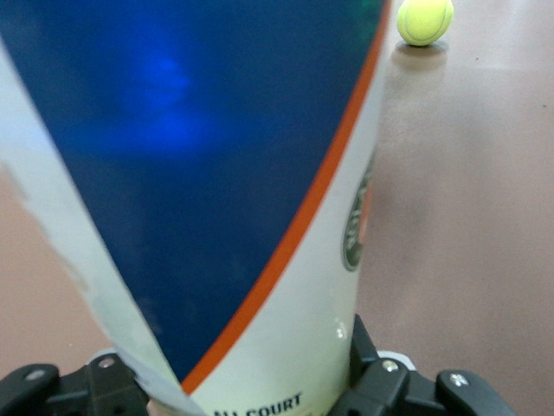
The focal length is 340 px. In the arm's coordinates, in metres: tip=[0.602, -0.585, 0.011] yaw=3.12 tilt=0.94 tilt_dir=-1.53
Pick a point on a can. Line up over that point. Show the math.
Can: at (225, 173)
Going straight down, the gripper lands at: (261, 350)
Gap right in the image ≈ 0.012 m (as if seen from straight overhead; perspective puts the point's pixel left of the landing spot)
Gap up in the image ≈ -0.035 m (as if seen from straight overhead; perspective puts the point's pixel above the landing spot)
Image right, in the arm's axes = (cos(yaw), sin(yaw)) = (cos(3.12), sin(3.12)) = (-1.000, 0.022)
Image up, in the arm's axes = (-sin(yaw), cos(yaw)) = (-0.022, -1.000)
Move = gap right × image right + gap up × image up = 0.012 × (-1.000, 0.022) + (-0.035) × (-0.022, -1.000) = (-0.011, 0.035) m
Target = tip + move = (0.602, -0.585) + (-0.011, 0.035) = (0.591, -0.550) m
Distance to move = √((-0.011)² + 0.035²) = 0.037 m
Lined up already (within 0.02 m)? 0.037 ≥ 0.02, so no
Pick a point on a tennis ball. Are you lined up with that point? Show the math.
Tennis ball: at (425, 20)
Going straight down, the gripper lands at: (261, 350)
Gap right in the image ≈ 0.200 m
Gap up in the image ≈ 0.389 m
Image right, in the arm's axes = (cos(yaw), sin(yaw)) = (cos(3.12), sin(3.12)) = (-1.000, 0.022)
Image up, in the arm's axes = (-sin(yaw), cos(yaw)) = (-0.022, -1.000)
Move = gap right × image right + gap up × image up = 0.200 × (-1.000, 0.022) + 0.389 × (-0.022, -1.000) = (-0.209, -0.385) m
Target = tip + move = (0.602, -0.585) + (-0.209, -0.385) = (0.393, -0.970) m
Distance to move = √((-0.209)² + (-0.385)²) = 0.438 m
Lined up (within 0.02 m)? 0.438 ≥ 0.02, so no
